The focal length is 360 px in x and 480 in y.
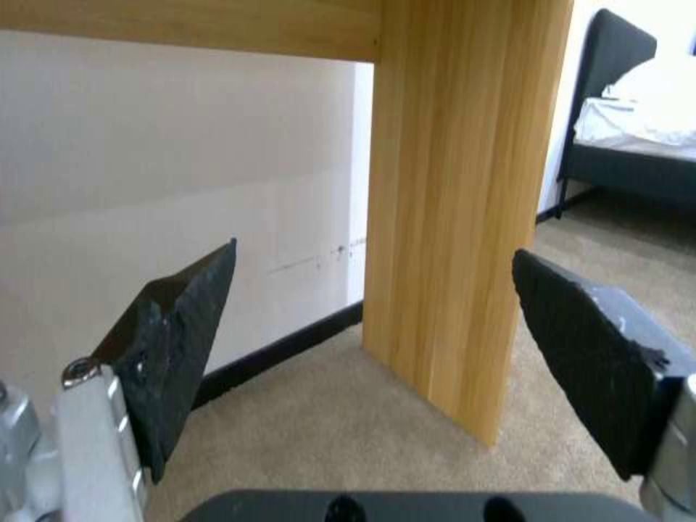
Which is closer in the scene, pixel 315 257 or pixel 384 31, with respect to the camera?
pixel 384 31

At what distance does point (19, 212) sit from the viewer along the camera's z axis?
21.07 inches

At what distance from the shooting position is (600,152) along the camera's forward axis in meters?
1.851

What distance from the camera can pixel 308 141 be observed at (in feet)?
2.783

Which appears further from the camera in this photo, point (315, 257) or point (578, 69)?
point (578, 69)

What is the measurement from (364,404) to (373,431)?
0.225ft

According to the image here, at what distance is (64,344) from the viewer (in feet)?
2.002

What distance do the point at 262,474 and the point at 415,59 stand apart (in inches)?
27.24

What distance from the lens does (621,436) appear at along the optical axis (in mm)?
86

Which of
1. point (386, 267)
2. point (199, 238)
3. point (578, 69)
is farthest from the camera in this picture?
point (578, 69)

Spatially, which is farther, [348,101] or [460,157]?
[348,101]

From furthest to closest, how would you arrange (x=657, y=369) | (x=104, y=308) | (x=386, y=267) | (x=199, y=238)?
(x=386, y=267) > (x=199, y=238) > (x=104, y=308) > (x=657, y=369)

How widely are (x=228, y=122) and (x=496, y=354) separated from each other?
0.640 m

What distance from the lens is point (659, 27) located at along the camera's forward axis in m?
2.298

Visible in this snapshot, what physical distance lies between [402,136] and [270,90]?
0.295 meters

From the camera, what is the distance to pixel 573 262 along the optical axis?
1.544m

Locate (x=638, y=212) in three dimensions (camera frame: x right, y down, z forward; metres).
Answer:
(1.833, -0.235, 2.191)

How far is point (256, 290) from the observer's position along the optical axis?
845 mm

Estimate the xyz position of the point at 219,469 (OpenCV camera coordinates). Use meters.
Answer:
(-0.248, 0.304, 0.686)

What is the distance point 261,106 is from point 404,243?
1.288 feet

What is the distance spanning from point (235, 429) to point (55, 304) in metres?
0.376

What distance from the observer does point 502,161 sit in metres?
0.619

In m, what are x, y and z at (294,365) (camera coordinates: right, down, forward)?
(-0.138, 0.206, 0.942)
